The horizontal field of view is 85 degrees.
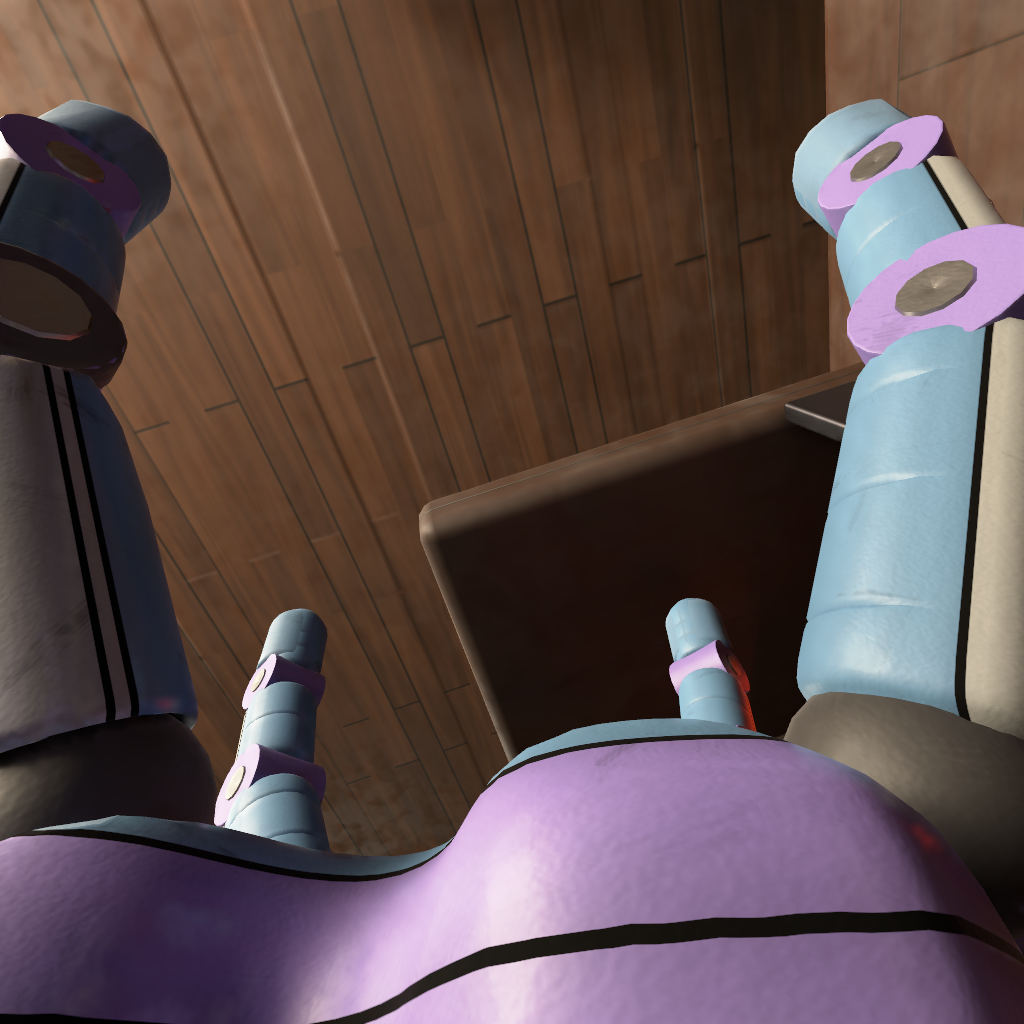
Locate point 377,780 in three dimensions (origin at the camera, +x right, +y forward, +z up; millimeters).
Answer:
(-322, 1324, -642)

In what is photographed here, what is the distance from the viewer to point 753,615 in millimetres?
333

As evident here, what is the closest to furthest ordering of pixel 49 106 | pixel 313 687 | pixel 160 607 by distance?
1. pixel 160 607
2. pixel 313 687
3. pixel 49 106

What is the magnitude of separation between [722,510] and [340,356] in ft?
2.60

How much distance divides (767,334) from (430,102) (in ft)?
2.29

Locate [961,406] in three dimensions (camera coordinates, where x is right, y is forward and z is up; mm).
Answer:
(50, 61, 12)

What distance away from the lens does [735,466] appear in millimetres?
289

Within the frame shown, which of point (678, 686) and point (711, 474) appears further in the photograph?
point (711, 474)

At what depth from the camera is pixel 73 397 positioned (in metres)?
0.07

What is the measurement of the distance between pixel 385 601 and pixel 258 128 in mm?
813

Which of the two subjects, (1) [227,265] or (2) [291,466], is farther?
(2) [291,466]

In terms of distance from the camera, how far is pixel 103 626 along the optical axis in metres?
0.05

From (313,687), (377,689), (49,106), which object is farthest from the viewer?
(377,689)

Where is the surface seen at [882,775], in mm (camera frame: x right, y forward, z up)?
(32, 49, -23)

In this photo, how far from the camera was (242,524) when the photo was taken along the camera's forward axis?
101.6cm

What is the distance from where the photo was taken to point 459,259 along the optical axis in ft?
2.96

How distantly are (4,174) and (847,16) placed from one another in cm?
68.2

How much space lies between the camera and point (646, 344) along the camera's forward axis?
1.01 metres

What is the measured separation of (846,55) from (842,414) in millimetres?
481

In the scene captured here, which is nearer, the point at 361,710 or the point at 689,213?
the point at 689,213

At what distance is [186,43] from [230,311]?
337 millimetres

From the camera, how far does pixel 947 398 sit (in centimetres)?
6.3

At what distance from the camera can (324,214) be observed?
33.22 inches
